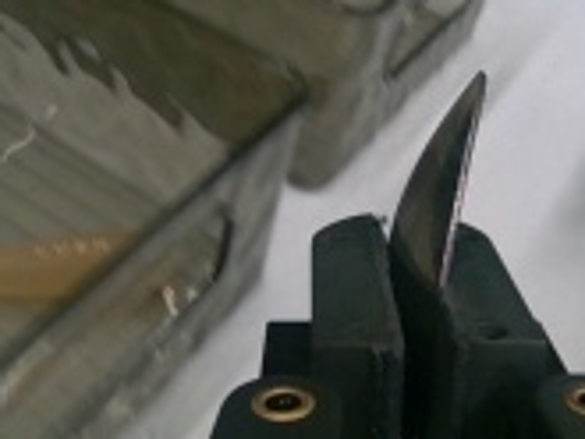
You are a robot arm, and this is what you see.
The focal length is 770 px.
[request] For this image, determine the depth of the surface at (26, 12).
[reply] 24.3 centimetres
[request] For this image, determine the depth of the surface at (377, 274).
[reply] 9.2 centimetres
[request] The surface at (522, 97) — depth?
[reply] 34.3 centimetres
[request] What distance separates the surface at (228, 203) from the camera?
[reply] 18.6 centimetres
